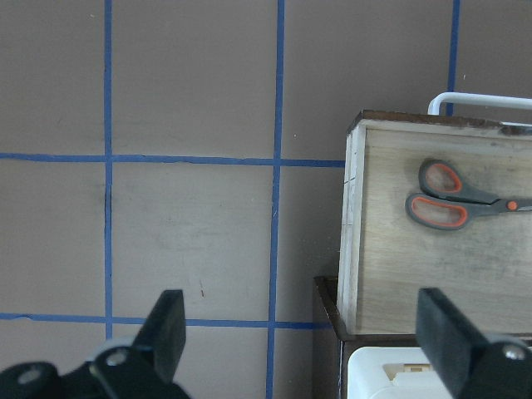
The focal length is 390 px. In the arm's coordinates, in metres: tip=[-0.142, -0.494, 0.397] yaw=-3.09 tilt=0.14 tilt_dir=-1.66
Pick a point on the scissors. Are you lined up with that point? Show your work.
Scissors: at (450, 203)
Where the gripper would land: (282, 207)
Gap right in the image ≈ 0.184 m
Gap up in the image ≈ 0.013 m
Image right, in the arm's axes = (cos(yaw), sin(yaw)) = (cos(-3.09), sin(-3.09)) = (-0.999, -0.052)
Image up, in the arm's axes = (-sin(yaw), cos(yaw)) = (0.052, -0.999)
Move = gap right × image right + gap up × image up = 0.184 × (-0.999, -0.052) + 0.013 × (0.052, -0.999) = (-0.183, -0.023) m
Goal = tip + move = (-0.142, -0.494) + (-0.183, -0.023) = (-0.325, -0.517) m
Length of the move = √((-0.183)² + (-0.023)²) = 0.184 m
Lined up (within 0.02 m)? 0.184 ≥ 0.02, so no
